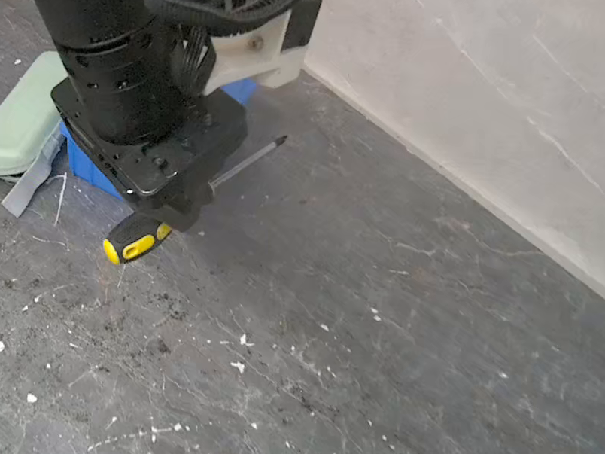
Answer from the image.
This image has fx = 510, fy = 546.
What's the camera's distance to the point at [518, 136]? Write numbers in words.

Twenty-four inches.

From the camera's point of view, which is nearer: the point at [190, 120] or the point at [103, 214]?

The point at [190, 120].

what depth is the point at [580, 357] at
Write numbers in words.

Twenty-one inches.

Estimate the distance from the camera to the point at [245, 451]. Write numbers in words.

Fifteen inches.

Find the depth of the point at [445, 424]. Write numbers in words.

Eighteen inches.

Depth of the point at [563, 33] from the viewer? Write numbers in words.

Twenty-two inches.

